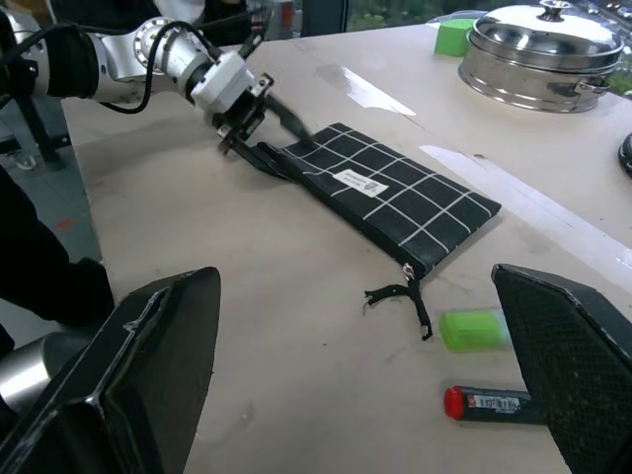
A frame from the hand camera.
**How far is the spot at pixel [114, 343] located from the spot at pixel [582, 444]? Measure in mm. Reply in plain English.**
The direct distance between the spot at pixel [114, 343] and the spot at pixel [582, 444] works out to 82 mm.

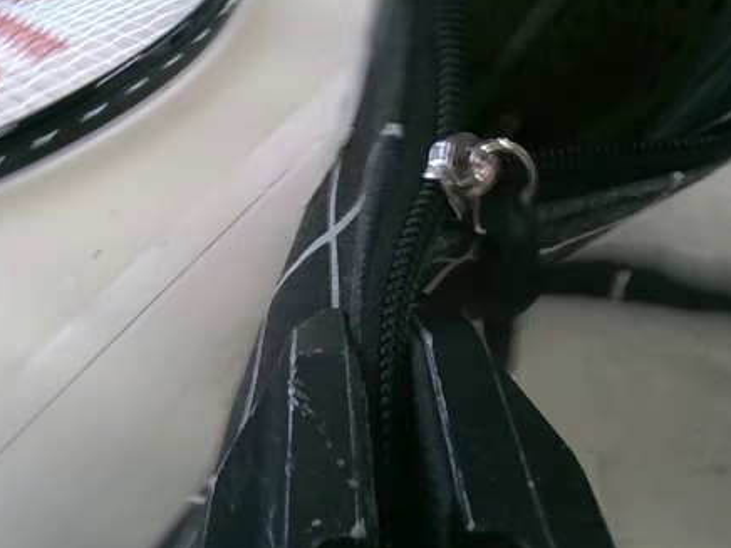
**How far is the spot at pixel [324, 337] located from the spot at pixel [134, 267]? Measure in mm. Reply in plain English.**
The direct distance between the spot at pixel [324, 337] and the spot at pixel [134, 267] works out to 175 mm.

